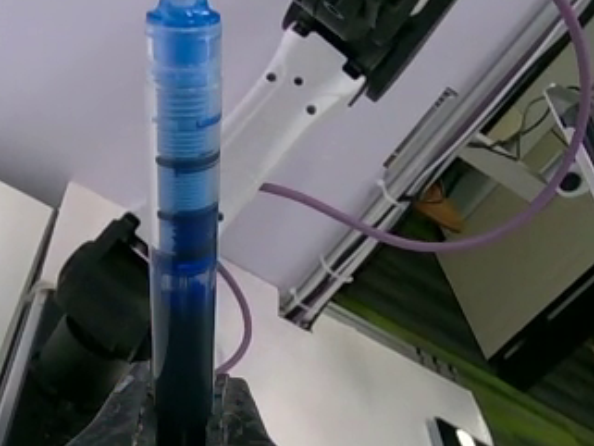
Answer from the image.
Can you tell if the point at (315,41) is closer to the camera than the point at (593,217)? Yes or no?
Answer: yes
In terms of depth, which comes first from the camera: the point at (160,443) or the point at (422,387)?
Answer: the point at (160,443)
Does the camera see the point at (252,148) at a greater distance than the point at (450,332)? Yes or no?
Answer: no
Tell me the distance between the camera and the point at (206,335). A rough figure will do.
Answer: 108 mm
